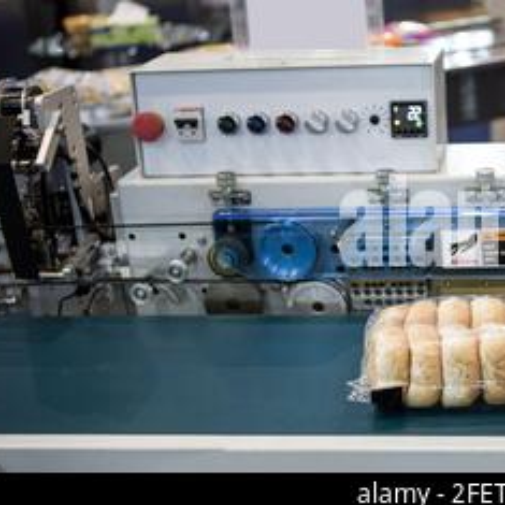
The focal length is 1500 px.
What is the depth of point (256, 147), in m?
2.14
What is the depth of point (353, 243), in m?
2.08
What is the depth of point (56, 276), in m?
2.08
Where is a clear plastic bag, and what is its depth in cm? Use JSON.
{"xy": [493, 353], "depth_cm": 182.6}
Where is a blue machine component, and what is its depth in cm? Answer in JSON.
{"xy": [428, 233], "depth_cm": 206.4}
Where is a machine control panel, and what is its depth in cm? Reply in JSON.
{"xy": [291, 112], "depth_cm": 212.4}
